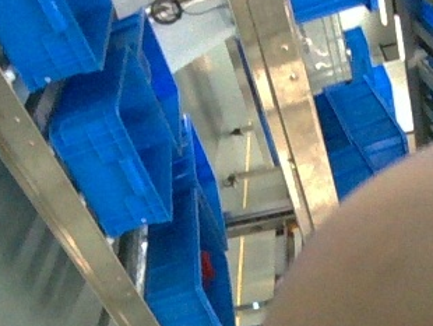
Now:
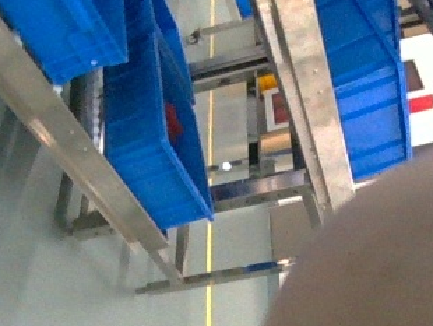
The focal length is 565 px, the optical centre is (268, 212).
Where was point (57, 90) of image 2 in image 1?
[110, 241]
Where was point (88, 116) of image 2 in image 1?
[133, 264]
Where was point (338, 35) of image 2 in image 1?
hidden
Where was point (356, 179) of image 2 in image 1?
out of view
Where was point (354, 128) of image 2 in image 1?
hidden
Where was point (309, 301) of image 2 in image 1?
on the gripper
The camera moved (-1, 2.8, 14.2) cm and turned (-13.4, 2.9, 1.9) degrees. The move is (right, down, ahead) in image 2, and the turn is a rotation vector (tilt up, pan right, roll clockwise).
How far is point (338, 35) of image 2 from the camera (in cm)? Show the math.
Match in image 1: hidden, so can't triangulate
Depth ≈ 127.7 cm
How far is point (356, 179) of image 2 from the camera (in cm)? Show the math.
Match in image 1: out of view, so can't triangulate
Depth ≈ 141.3 cm
